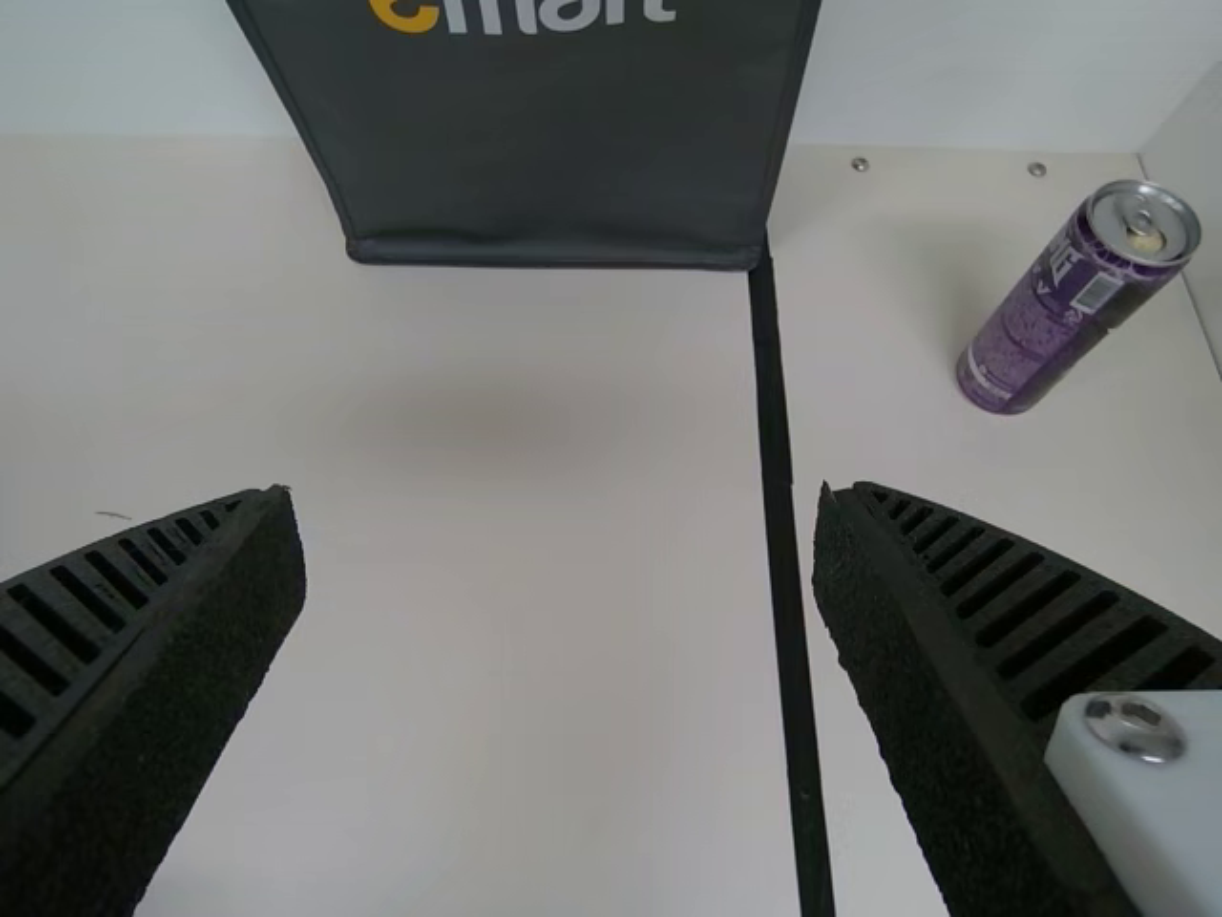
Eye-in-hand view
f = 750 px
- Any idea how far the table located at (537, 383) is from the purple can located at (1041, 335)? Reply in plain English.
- Approximately 30.4 cm.
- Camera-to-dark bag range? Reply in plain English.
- Close to 46.4 cm.
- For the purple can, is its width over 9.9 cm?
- no
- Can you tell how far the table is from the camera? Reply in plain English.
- Close to 50.0 cm.
